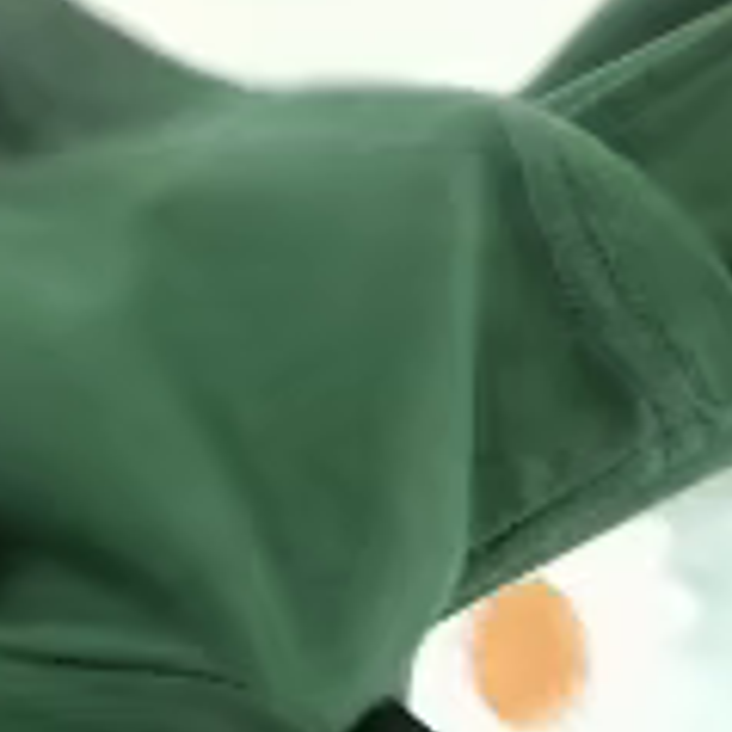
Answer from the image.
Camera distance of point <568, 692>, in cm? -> 38.7
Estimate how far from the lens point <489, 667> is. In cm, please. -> 37.4
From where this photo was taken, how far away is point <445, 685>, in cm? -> 36.6
